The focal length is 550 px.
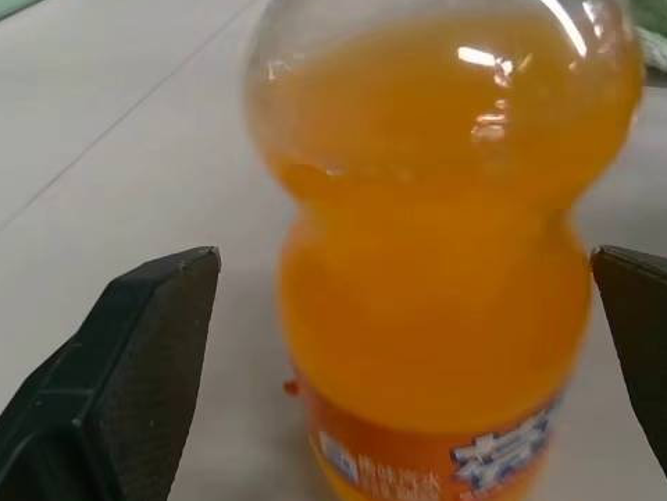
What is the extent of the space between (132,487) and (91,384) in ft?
0.048

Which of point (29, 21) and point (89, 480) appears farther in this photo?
point (29, 21)

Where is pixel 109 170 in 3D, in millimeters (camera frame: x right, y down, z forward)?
(-103, -37, 253)

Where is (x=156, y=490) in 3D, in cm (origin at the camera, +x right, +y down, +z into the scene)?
(-2.3, 3.1, 7.2)

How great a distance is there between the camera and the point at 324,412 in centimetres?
10.6

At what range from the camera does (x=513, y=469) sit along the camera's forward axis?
106mm

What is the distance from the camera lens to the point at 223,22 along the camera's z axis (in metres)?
0.371

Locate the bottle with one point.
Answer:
[438,260]

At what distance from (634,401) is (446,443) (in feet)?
0.102

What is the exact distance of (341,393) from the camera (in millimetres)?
98

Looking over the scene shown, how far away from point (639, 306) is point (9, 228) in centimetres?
23.2

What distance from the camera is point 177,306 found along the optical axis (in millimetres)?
81

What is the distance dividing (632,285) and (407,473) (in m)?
0.052

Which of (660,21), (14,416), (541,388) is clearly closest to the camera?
(14,416)

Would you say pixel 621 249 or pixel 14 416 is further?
pixel 621 249

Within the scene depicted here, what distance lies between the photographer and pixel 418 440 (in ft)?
0.314

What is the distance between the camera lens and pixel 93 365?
64 mm

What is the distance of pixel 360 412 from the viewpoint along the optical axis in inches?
3.84
